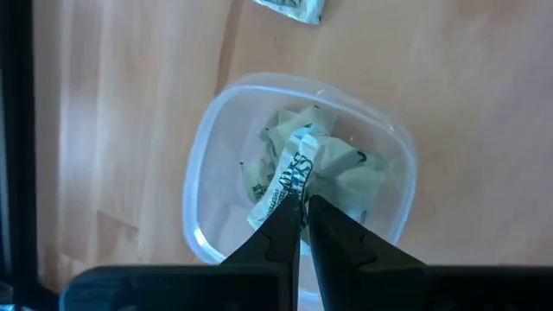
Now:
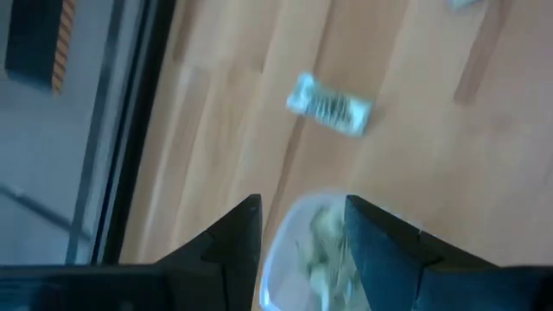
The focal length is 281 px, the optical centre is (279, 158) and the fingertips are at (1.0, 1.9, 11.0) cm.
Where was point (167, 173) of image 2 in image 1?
[72, 96]
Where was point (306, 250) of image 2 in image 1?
[253, 171]
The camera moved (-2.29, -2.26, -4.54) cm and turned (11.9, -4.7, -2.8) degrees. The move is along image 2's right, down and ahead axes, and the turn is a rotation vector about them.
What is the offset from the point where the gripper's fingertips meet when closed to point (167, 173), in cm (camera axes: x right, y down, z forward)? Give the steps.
Same point in image 1: (72, 96)
Lens distortion: small
Corrected for the turn = (72, 96) rotated by (-11.9, 4.7, 2.8) degrees = (112, 148)
Shift in x = 112 − 167 = -55 px
Pixels from centre = 112 − 279 = -167 px
Depth = (focal length × move right − pixels from centre × move ahead) ÷ shift = (281 × (-2.29) − (-167) × (-4.54)) ÷ (-55) = (-643.49 − 758.18) ÷ (-55) = -1401.67 ÷ (-55) = 25.5 cm
Right of the camera = (x − centre x) × depth ÷ focal length = (167 − 279) × 25.5 ÷ 281 = -10.2 cm
Down from the camera = (y − centre y) × depth ÷ focal length = (173 − 158) × 25.5 ÷ 281 = 1.4 cm
From the fingertips = (right, down, depth) − fingertips = (-10.2, 1.4, 25.5) − (1.0, 1.9, 11.0) = (-11.2, -0.5, 14.5) cm
Is that point where the fingertips would close? no
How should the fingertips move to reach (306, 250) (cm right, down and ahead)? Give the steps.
Same point in image 1: (253, 171)
Lens distortion: small
Corrected for the turn = (253, 171) rotated by (-11.9, 4.7, 2.8) degrees = (274, 230)
Shift in x = 274 − 306 = -32 px
Pixels from centre = 274 − 279 = -5 px
Depth = (focal length × move right − pixels from centre × move ahead) ÷ shift = (281 × (-2.29) − (-5) × (-4.54)) ÷ (-32) = (-643.49 − 22.7) ÷ (-32) = -666.19 ÷ (-32) = 20.8 cm
Right of the camera = (x − centre x) × depth ÷ focal length = (306 − 279) × 20.8 ÷ 281 = 2.0 cm
Down from the camera = (y − centre y) × depth ÷ focal length = (250 − 158) × 20.8 ÷ 281 = 6.8 cm
From the fingertips = (right, down, depth) − fingertips = (2.0, 6.8, 20.8) − (1.0, 1.9, 11.0) = (1.0, 4.9, 9.8) cm
Is that point where the fingertips would close? no
